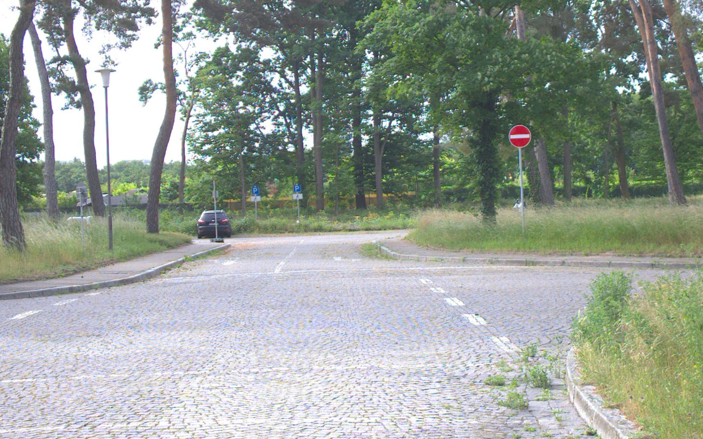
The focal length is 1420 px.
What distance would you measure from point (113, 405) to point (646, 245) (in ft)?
79.5

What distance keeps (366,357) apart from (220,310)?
22.6 feet

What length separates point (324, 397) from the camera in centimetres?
1089

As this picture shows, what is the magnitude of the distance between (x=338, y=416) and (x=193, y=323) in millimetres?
8096

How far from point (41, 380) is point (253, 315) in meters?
6.60

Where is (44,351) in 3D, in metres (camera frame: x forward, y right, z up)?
(15.33, -3.32, -1.42)

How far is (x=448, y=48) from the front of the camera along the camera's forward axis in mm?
41689

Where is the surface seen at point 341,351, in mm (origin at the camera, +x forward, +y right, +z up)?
(14191, -100, -1314)

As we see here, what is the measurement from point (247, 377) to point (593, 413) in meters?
3.61

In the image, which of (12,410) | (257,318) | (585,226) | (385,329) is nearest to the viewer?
(12,410)

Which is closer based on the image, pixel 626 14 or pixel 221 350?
pixel 221 350

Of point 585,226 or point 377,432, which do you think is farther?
point 585,226

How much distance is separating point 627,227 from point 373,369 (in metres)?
22.3

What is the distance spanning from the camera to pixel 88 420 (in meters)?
10.1

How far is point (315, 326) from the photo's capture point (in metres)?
17.0

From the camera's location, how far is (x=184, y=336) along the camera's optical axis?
16271mm

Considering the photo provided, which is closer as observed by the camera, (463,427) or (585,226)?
(463,427)

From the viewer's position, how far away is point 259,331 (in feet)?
54.3

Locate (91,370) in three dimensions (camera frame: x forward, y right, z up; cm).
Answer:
(1326, -244, -140)

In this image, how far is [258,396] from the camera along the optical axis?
11.1 m

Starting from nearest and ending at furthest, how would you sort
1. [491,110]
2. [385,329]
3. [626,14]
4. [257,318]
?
1. [385,329]
2. [257,318]
3. [491,110]
4. [626,14]

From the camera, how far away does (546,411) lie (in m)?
10.3

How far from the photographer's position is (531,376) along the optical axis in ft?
38.8
